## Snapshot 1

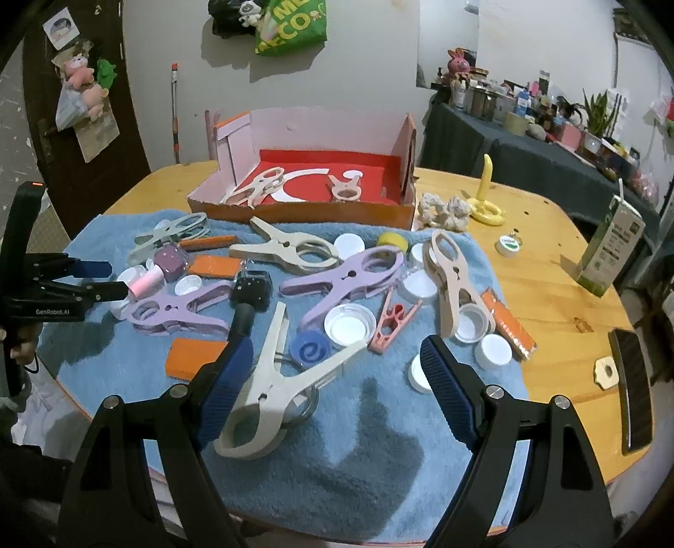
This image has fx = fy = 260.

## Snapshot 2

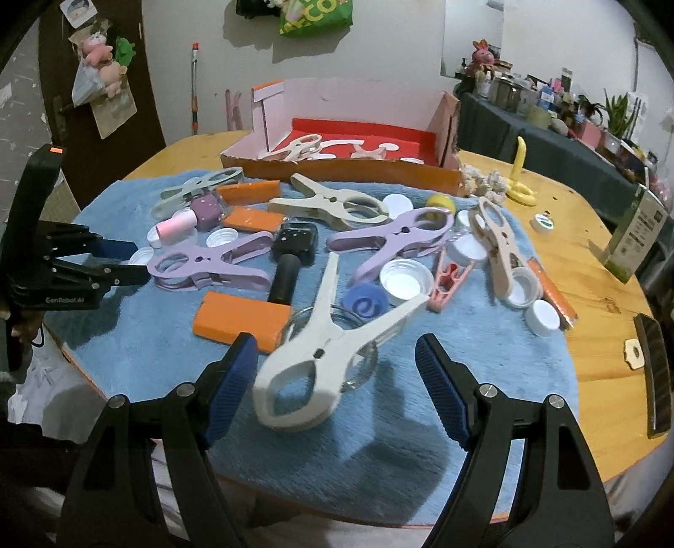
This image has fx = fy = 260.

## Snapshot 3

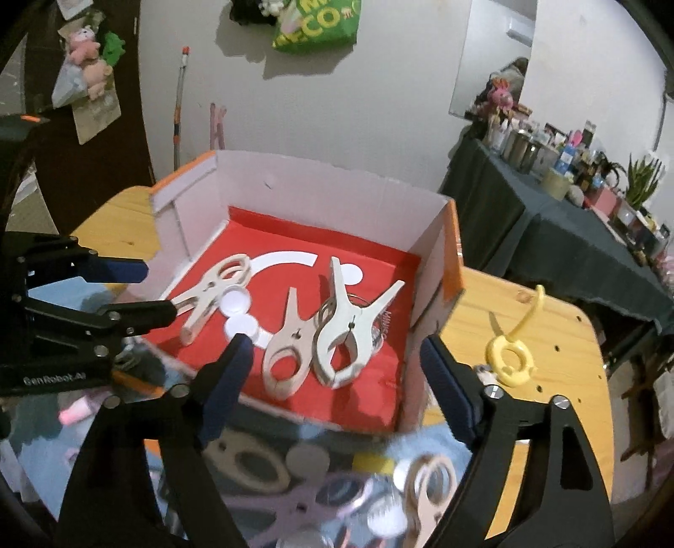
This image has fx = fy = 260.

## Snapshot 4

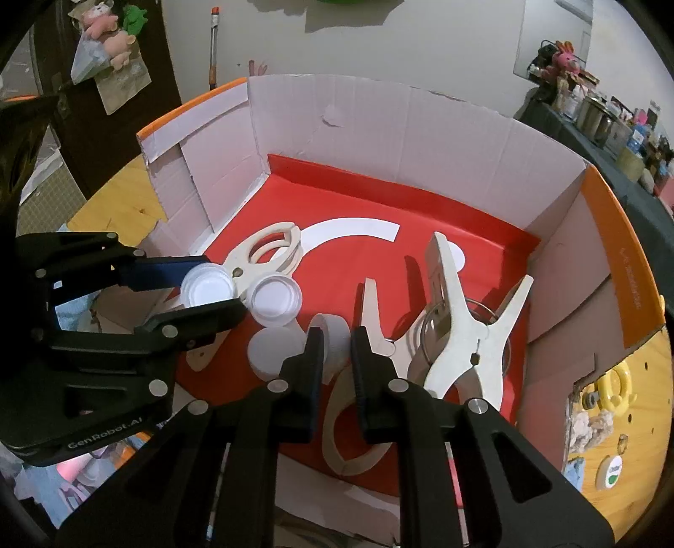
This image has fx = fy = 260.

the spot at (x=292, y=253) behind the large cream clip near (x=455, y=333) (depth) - 0.057 m
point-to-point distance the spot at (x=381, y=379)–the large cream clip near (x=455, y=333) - 0.049 m
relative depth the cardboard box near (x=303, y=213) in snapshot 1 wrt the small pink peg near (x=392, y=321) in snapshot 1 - 0.063 m
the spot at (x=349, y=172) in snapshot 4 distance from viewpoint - 0.209 m
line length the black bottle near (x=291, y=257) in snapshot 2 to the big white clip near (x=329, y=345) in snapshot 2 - 0.080 m
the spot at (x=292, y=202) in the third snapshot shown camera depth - 0.297 m
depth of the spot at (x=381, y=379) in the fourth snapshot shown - 0.085 m
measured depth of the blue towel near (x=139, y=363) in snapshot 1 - 0.173 m
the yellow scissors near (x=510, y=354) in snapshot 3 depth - 0.238 m
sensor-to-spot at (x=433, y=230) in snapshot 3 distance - 0.263 m
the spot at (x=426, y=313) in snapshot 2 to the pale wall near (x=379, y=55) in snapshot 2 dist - 1.282 m
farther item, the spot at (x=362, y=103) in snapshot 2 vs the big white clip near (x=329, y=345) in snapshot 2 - the spot at (x=362, y=103) in snapshot 2
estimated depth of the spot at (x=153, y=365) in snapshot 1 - 0.174 m
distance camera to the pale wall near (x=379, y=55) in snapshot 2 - 0.909 m
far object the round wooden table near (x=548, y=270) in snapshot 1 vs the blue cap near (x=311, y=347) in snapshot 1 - the round wooden table
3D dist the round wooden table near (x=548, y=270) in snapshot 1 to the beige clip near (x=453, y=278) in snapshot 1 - 0.184 m
